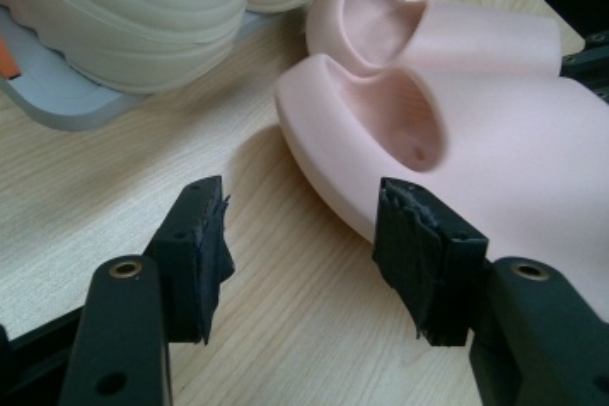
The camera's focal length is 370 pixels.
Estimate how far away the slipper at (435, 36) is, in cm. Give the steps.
Physical size ≈ 13.7 cm
Endpoints: (307, 36), (558, 36)
Size in pixels = 558 − 307 = 251 px
Depth = focal length × physical size ÷ size in pixels = 370 × 13.7 ÷ 251 = 20.2 cm
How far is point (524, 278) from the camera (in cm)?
6.8
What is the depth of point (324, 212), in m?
0.201
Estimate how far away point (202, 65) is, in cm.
16.7
